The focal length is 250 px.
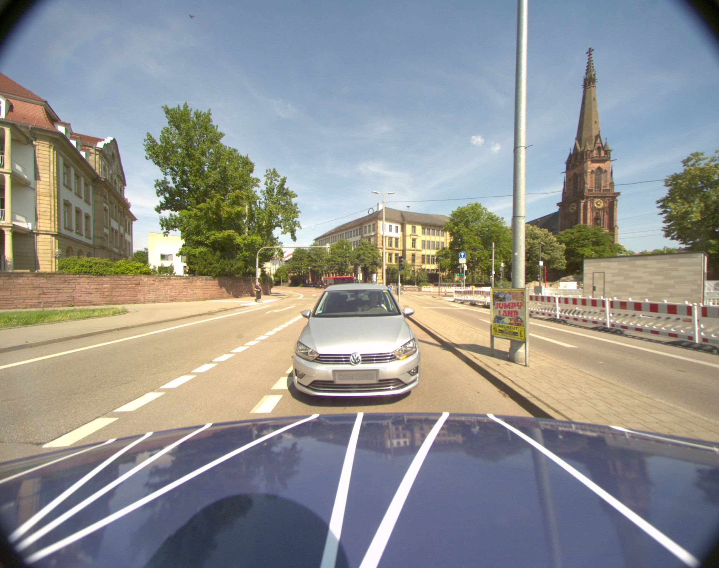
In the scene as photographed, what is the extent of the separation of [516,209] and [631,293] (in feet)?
42.5

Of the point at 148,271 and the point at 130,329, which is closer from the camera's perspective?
the point at 130,329

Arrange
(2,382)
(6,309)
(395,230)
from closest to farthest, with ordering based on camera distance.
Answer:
1. (2,382)
2. (6,309)
3. (395,230)

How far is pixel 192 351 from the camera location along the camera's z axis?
21.9 ft

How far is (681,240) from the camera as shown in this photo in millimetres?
36473

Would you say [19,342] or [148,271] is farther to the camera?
[148,271]

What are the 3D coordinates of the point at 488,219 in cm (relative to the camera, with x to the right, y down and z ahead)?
(2798, -1482, 5556)

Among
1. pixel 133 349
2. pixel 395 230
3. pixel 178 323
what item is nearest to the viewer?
pixel 133 349

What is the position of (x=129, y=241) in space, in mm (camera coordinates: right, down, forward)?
(-47316, -9227, 51638)

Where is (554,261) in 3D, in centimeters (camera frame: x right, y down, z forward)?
(4564, -589, 5958)

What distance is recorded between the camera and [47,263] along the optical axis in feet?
76.4

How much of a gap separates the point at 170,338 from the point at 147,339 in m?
0.67

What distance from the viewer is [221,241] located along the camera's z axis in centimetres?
2459

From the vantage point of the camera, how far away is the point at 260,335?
8637 millimetres

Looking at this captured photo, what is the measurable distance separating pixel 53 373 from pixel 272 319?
769 centimetres

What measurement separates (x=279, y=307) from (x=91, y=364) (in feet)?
43.2

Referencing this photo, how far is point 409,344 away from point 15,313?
2048cm

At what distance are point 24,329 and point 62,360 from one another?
18.2 feet

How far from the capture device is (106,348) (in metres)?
7.29

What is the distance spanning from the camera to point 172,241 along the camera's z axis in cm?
7005

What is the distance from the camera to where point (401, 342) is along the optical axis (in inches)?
138

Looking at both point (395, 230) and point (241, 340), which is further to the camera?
point (395, 230)

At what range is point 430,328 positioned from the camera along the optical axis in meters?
8.45
